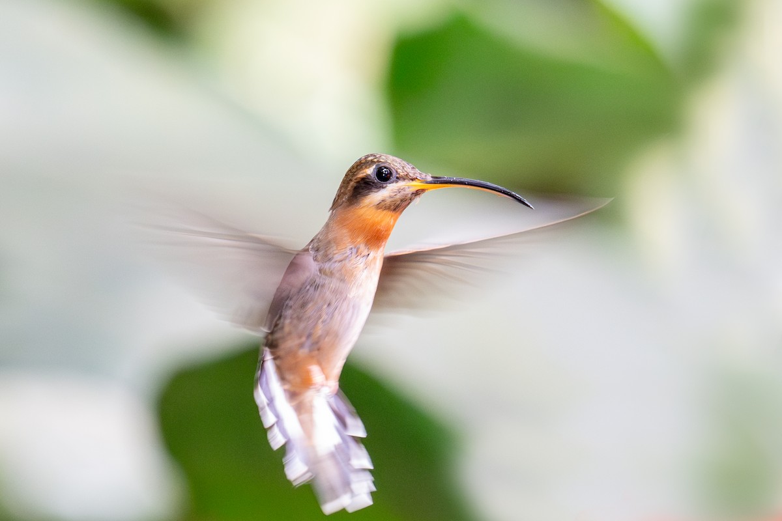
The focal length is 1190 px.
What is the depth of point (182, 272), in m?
0.273
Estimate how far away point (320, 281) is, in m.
0.277
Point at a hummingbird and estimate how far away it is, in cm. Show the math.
Location: (333, 316)
Edges: (287, 476), (390, 157)
Size in the image = sqrt((390 - 287)**2 + (476 - 157)**2) = 335 px
True size ~ 7.8 cm
Depth = focal length * true size / size in the image = 1190 * 7.8 / 335 = 27.7 cm
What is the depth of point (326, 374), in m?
0.282
